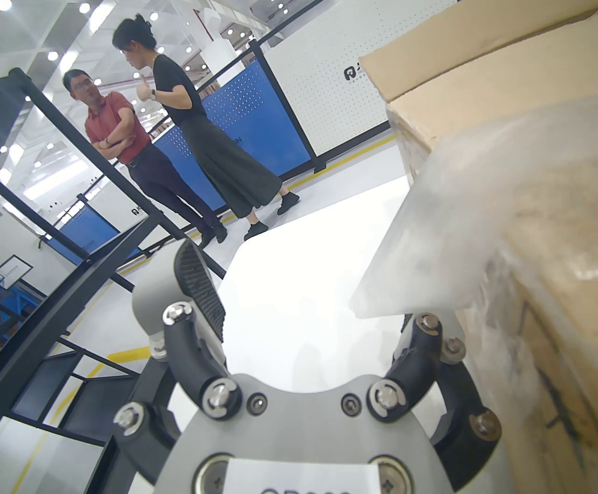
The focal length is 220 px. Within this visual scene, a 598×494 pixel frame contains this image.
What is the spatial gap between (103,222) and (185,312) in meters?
3.78

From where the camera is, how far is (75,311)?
13.00 inches

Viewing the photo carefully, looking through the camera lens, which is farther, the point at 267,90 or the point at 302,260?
the point at 267,90

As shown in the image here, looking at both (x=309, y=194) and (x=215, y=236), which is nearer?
(x=309, y=194)

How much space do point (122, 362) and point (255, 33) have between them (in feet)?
13.13

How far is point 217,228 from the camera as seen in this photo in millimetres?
2271

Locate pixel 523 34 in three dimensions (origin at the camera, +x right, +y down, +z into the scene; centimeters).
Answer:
(11.6, -11.3, 9.8)

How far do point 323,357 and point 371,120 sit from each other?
2.31m

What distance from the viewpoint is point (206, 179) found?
2556 mm

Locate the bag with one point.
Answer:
(448, 225)

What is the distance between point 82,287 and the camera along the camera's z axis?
349mm

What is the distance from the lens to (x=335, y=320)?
0.785ft

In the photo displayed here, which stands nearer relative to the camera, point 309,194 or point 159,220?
point 159,220

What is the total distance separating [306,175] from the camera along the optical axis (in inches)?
95.94

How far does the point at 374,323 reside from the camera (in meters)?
0.21

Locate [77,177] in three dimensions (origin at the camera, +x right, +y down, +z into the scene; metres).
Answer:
(-3.521, -1.093, 3.231)

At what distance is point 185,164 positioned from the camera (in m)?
2.44

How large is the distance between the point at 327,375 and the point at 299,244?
0.706 feet
